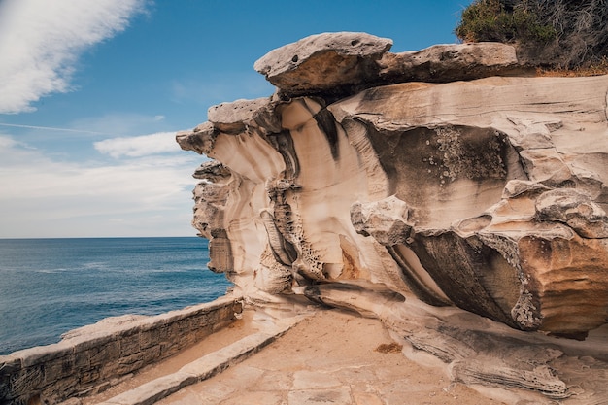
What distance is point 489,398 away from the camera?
4172mm

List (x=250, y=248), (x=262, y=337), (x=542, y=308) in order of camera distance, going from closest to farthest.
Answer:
(x=542, y=308) < (x=262, y=337) < (x=250, y=248)

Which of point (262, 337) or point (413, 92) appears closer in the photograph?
point (413, 92)

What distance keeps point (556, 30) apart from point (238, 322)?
7.83 metres

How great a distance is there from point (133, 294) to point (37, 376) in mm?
27674

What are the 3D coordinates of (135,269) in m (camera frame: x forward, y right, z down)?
(49.88, -19.83, 7.89)

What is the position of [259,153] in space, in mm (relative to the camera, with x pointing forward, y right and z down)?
(8375, -873, -959)

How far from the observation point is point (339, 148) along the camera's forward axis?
665 centimetres

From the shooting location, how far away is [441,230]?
4.46 meters

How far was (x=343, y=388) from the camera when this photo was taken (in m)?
4.62

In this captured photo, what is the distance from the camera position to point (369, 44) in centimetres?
518

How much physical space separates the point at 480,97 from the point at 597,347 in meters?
2.83

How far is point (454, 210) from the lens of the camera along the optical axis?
15.6ft

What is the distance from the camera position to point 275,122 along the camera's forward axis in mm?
7000

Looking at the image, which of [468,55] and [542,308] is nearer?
[542,308]

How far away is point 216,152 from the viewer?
942cm

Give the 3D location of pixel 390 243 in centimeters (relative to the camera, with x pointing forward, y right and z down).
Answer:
(478, 98, 46)

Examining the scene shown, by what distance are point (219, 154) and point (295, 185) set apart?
98.0 inches

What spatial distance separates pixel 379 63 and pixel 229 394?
4402 mm

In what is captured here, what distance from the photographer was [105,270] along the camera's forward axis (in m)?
49.2

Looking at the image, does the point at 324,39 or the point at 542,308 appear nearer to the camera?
the point at 542,308

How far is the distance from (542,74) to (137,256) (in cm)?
7409

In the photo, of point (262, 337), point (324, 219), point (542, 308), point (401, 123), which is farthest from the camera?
point (324, 219)
